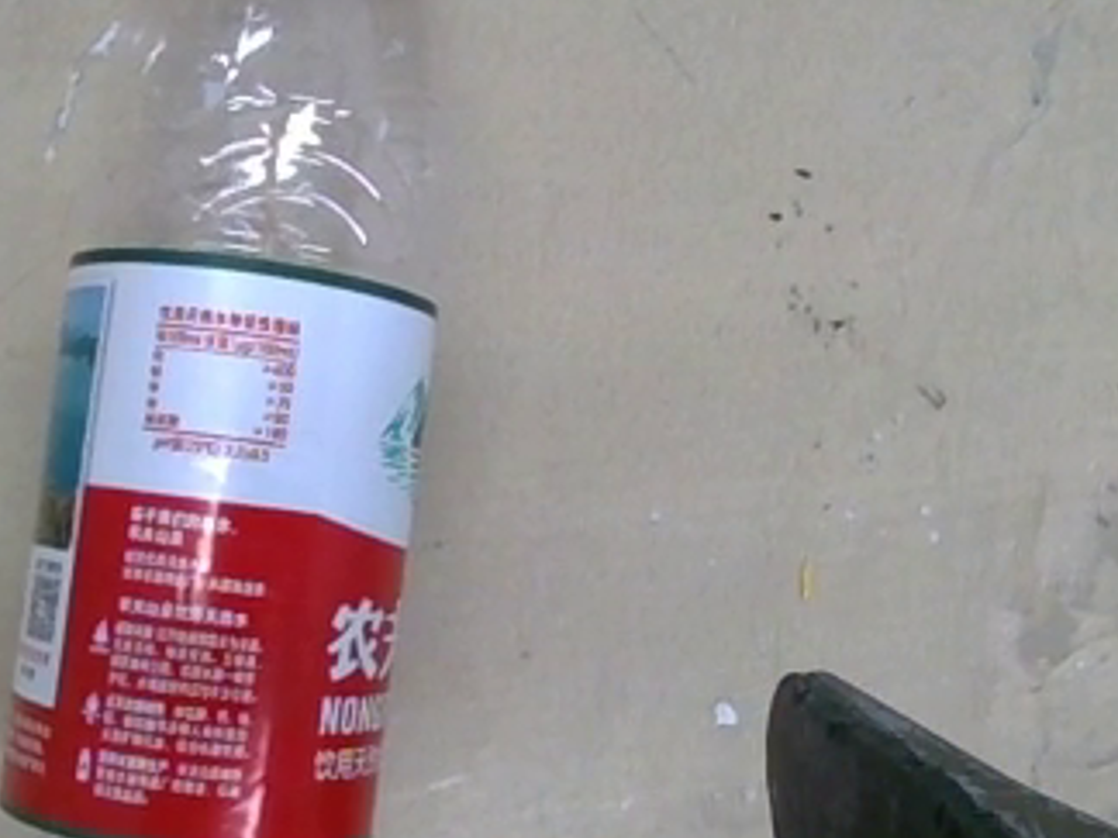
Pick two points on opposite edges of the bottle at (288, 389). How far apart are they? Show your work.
Actual span ≈ 5.9 cm
Edge pixels: (60, 361), (426, 407)
Span in the image = √((426 − 60)² + (407 − 361)²) = 369 px
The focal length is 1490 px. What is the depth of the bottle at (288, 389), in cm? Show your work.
Depth = focal length × actual span / span in the image = 1490 × 5.9 / 369 = 23.8 cm
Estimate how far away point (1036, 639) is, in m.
0.332
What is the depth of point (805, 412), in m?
0.318
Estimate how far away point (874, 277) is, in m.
0.322
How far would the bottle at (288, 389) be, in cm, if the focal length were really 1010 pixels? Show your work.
Depth = focal length × actual span / span in the image = 1010 × 5.9 / 369 = 16.1 cm
